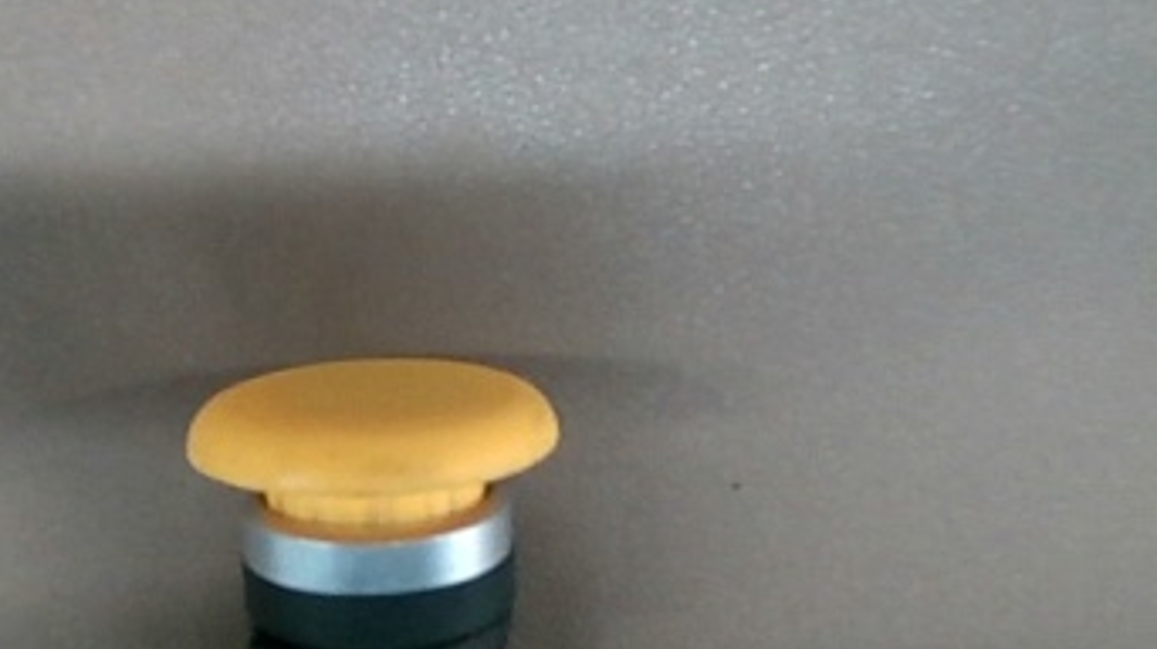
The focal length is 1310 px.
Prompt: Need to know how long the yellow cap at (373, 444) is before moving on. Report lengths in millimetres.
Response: 40 mm

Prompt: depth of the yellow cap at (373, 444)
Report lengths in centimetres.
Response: 13.9 cm

